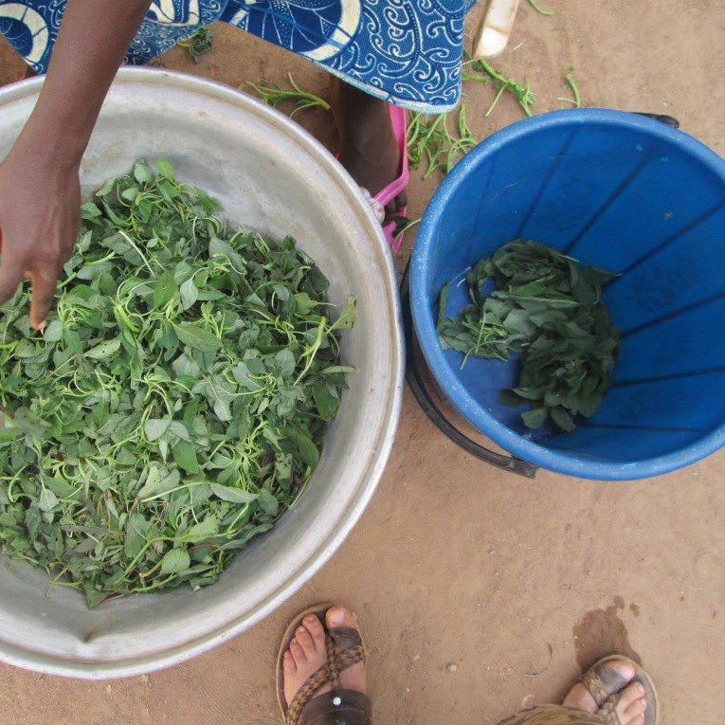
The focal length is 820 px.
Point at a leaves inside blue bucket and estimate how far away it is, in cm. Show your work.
Pixel: (537, 329)
Endpoints: (485, 259), (596, 410)
Size in pixels = √((596 - 485)² + (410 - 259)²) = 187 px
Actual size ≈ 17.9 cm
Distance = focal length × actual size / size in pixels = 820 × 17.9 / 187 = 78.5 cm
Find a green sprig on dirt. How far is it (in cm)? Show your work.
Pixel: (289, 95)
Endpoints: (242, 85), (330, 105)
Size in pixels = √((330 - 242)² + (105 - 85)²) = 90 px
Actual size ≈ 10.2 cm
Distance = focal length × actual size / size in pixels = 820 × 10.2 / 90 = 92.9 cm
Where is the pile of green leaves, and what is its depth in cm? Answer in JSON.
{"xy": [134, 390], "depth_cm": 68.8}
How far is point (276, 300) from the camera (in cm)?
72.2
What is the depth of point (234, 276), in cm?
70.5
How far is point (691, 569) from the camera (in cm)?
89.2
